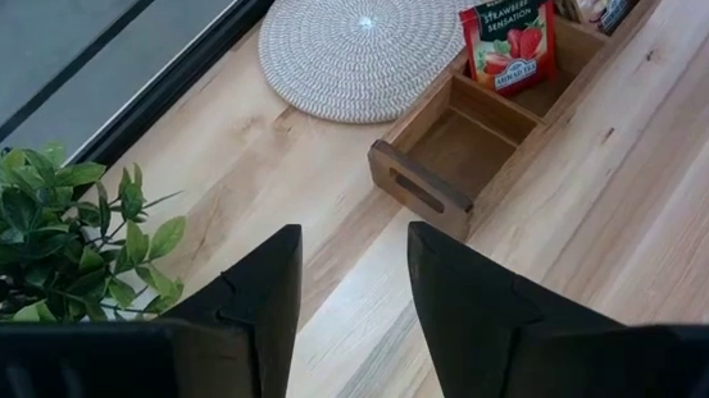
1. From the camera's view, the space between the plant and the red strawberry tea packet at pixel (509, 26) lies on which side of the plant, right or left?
right
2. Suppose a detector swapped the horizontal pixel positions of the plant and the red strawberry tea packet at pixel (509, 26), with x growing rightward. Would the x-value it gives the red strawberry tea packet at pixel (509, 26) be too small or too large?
too small
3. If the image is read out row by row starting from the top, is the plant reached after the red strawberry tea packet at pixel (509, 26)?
yes
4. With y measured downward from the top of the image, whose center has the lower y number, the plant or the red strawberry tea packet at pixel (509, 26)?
the red strawberry tea packet
